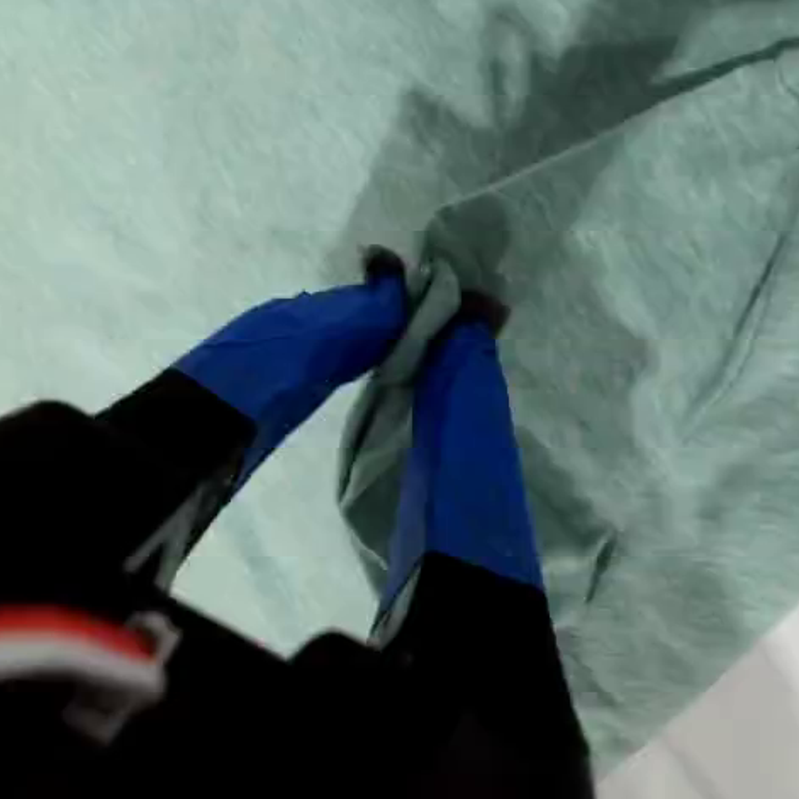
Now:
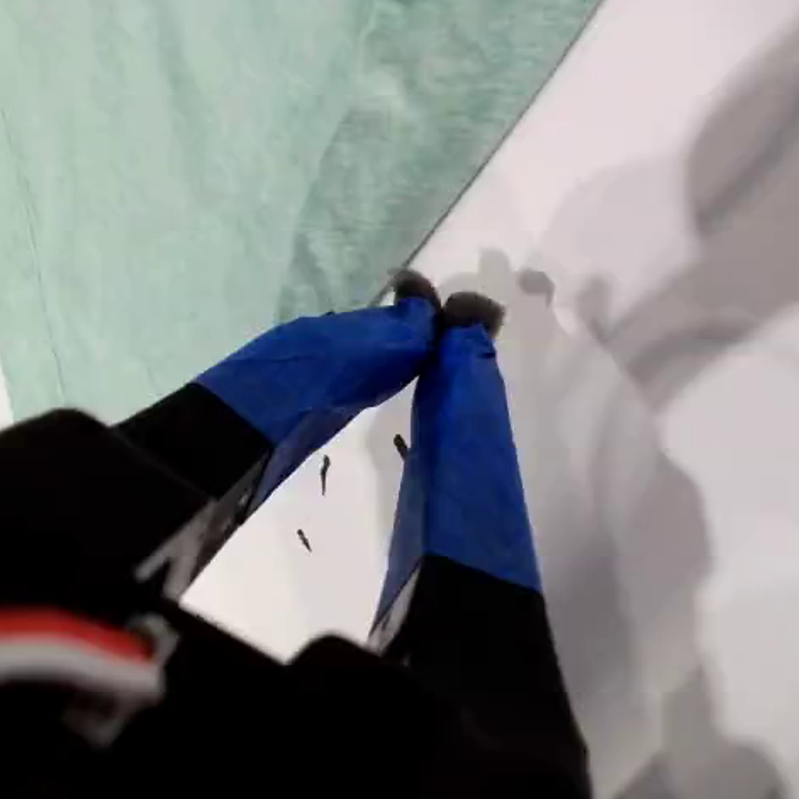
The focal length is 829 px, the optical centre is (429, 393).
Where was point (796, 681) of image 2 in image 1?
out of view
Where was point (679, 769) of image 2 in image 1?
out of view
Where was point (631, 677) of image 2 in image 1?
out of view
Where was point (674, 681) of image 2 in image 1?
out of view
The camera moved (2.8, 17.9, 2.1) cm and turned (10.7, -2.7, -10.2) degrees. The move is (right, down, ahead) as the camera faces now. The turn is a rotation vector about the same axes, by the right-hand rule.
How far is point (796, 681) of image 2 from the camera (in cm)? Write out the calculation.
Match in image 1: out of view, so can't triangulate
Estimated depth: about 18.8 cm
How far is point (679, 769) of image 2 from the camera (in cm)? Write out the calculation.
Match in image 1: out of view, so can't triangulate
Estimated depth: about 20.2 cm
